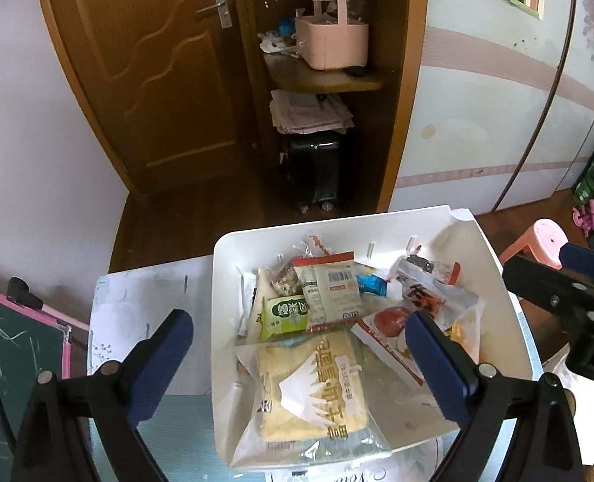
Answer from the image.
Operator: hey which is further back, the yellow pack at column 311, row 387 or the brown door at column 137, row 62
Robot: The brown door.
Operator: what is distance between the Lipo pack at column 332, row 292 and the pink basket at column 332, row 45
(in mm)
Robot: 674 mm.
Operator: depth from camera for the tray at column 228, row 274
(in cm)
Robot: 30.4 cm.
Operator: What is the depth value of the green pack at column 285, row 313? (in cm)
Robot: 27.8 cm.
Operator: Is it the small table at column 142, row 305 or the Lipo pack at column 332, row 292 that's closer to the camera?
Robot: The Lipo pack.
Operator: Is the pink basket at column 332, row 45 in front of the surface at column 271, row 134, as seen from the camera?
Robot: Yes.
